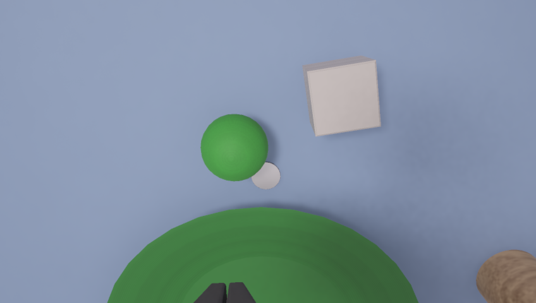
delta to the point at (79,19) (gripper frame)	3.8 inches to the left, then 2.6 inches up, then 6.2 inches forward
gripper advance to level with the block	4.5 inches
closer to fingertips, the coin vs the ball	The ball
